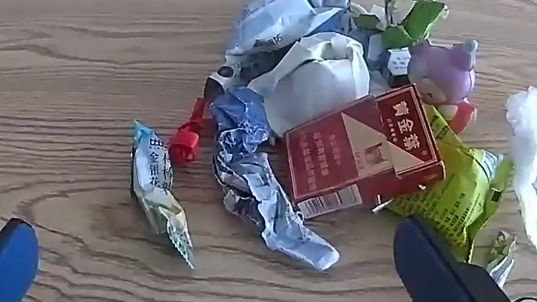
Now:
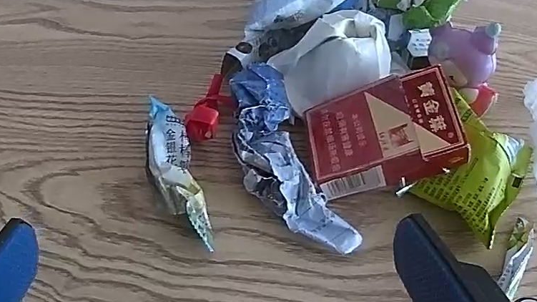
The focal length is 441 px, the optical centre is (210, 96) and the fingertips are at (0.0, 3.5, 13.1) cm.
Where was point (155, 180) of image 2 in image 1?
[139, 201]
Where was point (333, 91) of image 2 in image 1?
[312, 112]
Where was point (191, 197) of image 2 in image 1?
[172, 217]
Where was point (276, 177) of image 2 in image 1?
[254, 197]
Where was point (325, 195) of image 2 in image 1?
[303, 213]
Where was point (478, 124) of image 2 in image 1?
[454, 140]
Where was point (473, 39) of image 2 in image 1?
[451, 56]
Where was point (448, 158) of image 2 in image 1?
[423, 175]
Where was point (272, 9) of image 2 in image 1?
[251, 34]
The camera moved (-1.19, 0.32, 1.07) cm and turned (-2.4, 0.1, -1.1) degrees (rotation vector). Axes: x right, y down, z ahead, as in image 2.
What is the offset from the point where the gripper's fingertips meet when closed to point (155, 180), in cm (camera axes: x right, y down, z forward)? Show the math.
Match in image 1: (139, 201)
Lens distortion: too large to triangulate
Estimated depth ≈ 24.4 cm
Right of the camera ≈ -3.1 cm
Down from the camera ≈ 4.8 cm
From the fingertips = (right, down, depth) − fingertips = (-3.1, 4.8, 24.4) − (0.0, 3.5, 13.1) = (-3.1, 1.3, 11.3) cm
Would the fingertips close on that exact spot? no
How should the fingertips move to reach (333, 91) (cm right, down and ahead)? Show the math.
Match in image 1: (312, 112)
Lens distortion: too large to triangulate
Estimated depth ≈ 26.3 cm
Right of the camera ≈ 7.5 cm
Down from the camera ≈ -0.3 cm
From the fingertips = (right, down, depth) − fingertips = (7.5, -0.3, 26.3) − (0.0, 3.5, 13.1) = (7.5, -3.8, 13.2) cm
Would the fingertips close on that exact spot? no
